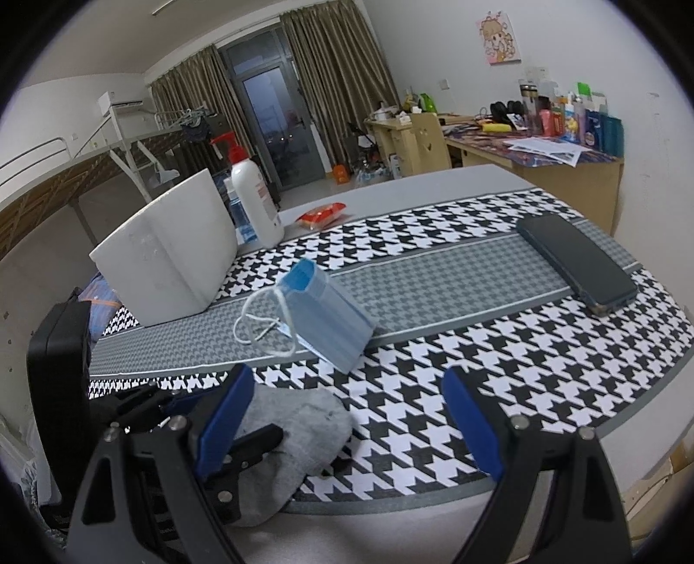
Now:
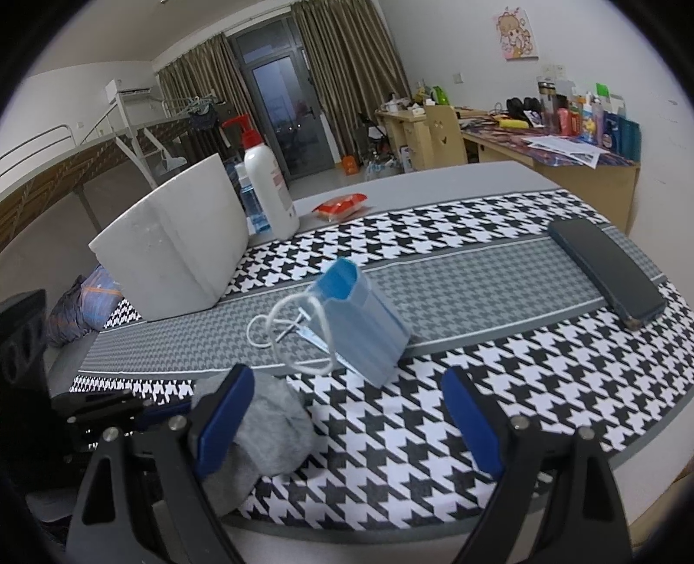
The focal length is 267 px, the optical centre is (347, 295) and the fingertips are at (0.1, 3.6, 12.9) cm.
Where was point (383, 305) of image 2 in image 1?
[342, 298]
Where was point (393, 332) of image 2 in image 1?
[356, 323]
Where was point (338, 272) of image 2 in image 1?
[302, 269]
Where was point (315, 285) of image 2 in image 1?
[282, 280]
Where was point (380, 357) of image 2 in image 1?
[345, 346]
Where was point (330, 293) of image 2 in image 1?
[294, 287]
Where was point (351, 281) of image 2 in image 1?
[311, 276]
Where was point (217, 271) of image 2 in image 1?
[208, 279]
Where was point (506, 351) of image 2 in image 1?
[466, 339]
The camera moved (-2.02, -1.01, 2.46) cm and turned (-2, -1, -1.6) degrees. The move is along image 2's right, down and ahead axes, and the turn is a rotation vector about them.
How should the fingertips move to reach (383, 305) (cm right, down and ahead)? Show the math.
Same point in image 1: (342, 298)
Lens distortion: small
Corrected for the turn = (342, 298) rotated by (2, 1, 1.6) degrees = (347, 289)
Shift in x = 347 - 383 = -36 px
Pixels from centre = 347 - 347 = 0 px
Depth = (focal length * move right - pixels from centre * move ahead) / shift = (267 * (-2.02) - 0 * 2.46) / (-36) = (-539.34 - 0) / (-36) = -539.34 / (-36) = 15.0 cm
Right of the camera = (x - centre x) * depth / focal length = (383 - 347) * 15.0 / 267 = 2.0 cm
Down from the camera = (y - centre y) * depth / focal length = (305 - 295) * 15.0 / 267 = 0.6 cm
Offset = (right, down, depth) - fingertips = (2.0, 0.6, 15.0) - (0.1, 3.6, 12.9) = (1.9, -3.0, 2.1) cm
Would closing now pinch that exact spot? no
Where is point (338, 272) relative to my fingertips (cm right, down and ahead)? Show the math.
Same point in image 1: (302, 269)
Lens distortion: small
Corrected for the turn = (302, 269) rotated by (2, 1, 1.6) degrees = (307, 258)
Shift in x = 307 - 338 = -31 px
Pixels from centre = 307 - 347 = -40 px
Depth = (focal length * move right - pixels from centre * move ahead) / shift = (267 * (-2.02) - (-40) * 2.46) / (-31) = (-539.34 - (-98.4)) / (-31) = -440.94 / (-31) = 14.2 cm
Right of the camera = (x - centre x) * depth / focal length = (338 - 347) * 14.2 / 267 = -0.5 cm
Down from the camera = (y - centre y) * depth / focal length = (272 - 295) * 14.2 / 267 = -1.2 cm
Offset = (right, down, depth) - fingertips = (-0.5, -1.2, 14.2) - (0.1, 3.6, 12.9) = (-0.6, -4.8, 1.3) cm
Would closing now pinch that exact spot? no
